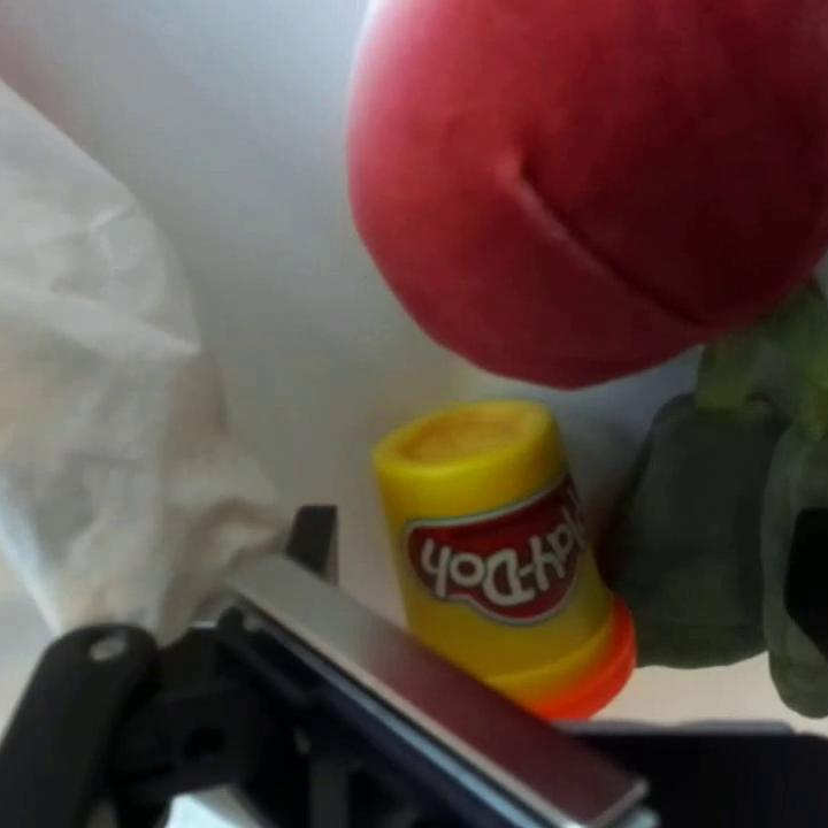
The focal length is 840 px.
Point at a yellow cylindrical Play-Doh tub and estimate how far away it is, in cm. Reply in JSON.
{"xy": [487, 541], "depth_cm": 15.5}
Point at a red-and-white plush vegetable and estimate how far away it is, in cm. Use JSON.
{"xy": [621, 173], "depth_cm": 10.1}
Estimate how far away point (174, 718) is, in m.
0.105
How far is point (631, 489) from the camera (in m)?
0.187
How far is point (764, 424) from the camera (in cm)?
16.4
